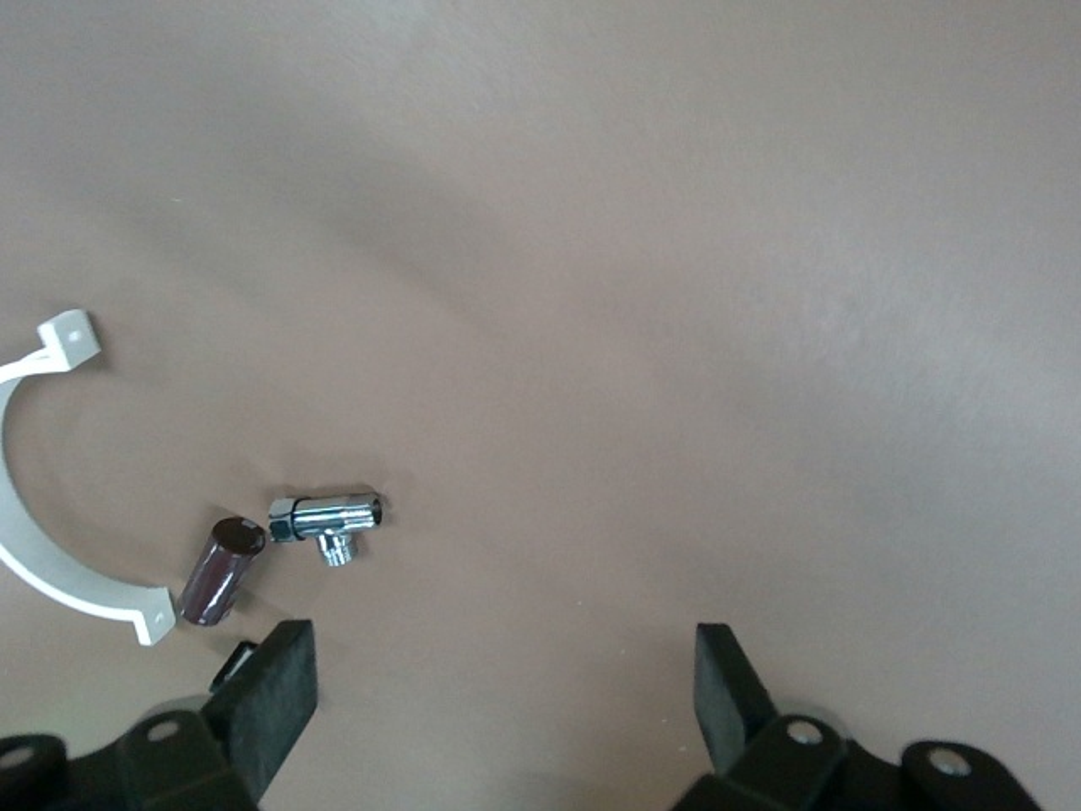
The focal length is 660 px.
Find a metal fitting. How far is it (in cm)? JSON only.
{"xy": [331, 519], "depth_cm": 35.3}
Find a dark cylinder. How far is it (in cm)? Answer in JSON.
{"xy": [239, 539], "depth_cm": 36.6}
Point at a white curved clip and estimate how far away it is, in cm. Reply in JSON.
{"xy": [31, 556], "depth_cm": 38.5}
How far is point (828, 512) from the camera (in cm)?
34.7
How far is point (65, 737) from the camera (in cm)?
45.6
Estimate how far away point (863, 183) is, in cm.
28.8
